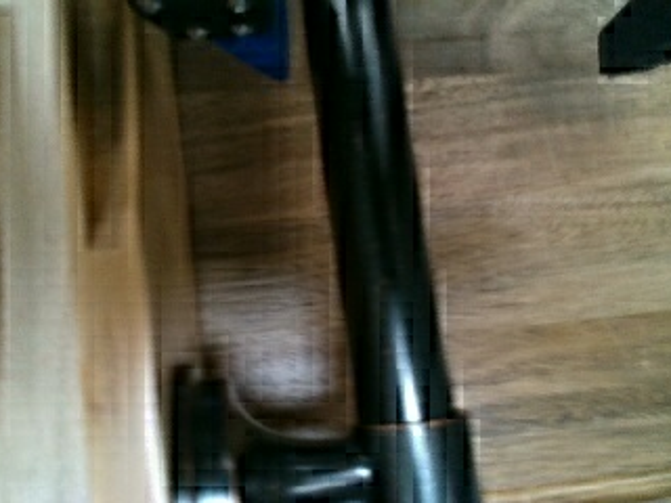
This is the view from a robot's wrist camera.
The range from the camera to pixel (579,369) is 21 cm.
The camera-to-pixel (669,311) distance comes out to 22 cm.
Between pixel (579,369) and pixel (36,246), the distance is 18 cm.
